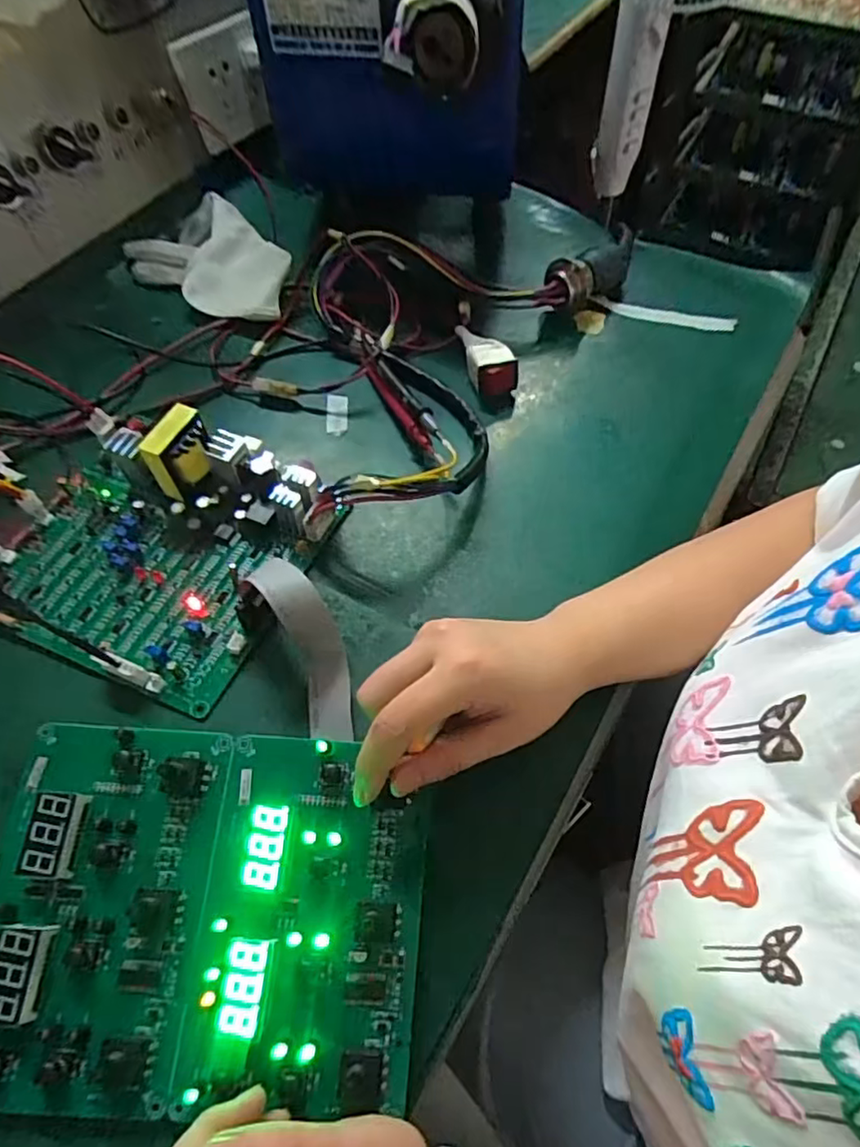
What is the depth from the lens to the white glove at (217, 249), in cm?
52.2
